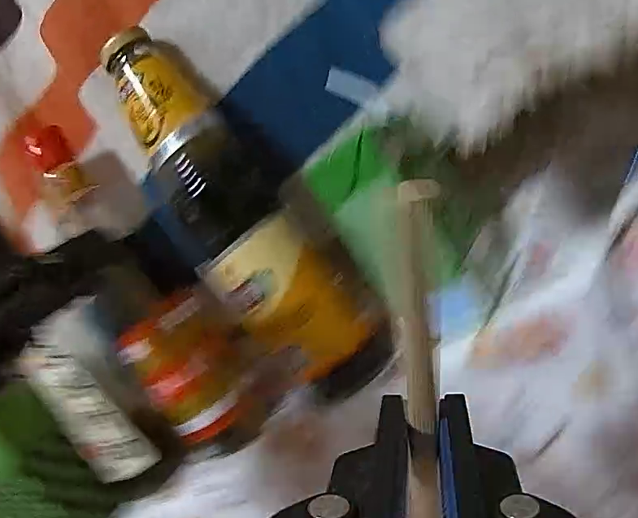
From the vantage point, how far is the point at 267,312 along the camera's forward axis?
0.259 metres

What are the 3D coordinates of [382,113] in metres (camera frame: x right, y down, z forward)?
(0.033, -0.081, 0.267)

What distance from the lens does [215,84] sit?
287mm

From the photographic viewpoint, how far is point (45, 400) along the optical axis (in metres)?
0.369

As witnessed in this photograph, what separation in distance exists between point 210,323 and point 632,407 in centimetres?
26.2

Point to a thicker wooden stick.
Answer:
(418, 318)

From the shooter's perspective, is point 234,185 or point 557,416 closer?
point 557,416

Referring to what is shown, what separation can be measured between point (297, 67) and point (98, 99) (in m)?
0.133

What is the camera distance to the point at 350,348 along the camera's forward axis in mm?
260

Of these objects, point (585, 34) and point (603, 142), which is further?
point (603, 142)

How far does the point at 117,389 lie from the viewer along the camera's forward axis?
35.6 cm

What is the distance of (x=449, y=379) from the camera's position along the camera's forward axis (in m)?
0.224

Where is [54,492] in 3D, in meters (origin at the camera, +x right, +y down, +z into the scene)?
(-0.220, 0.176, 0.326)

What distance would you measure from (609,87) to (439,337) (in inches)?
8.03

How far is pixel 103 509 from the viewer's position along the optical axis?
0.352m

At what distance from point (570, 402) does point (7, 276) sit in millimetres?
245

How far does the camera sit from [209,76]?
28.5cm

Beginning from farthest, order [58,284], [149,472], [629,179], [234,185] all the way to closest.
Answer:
[149,472] > [234,185] > [629,179] > [58,284]
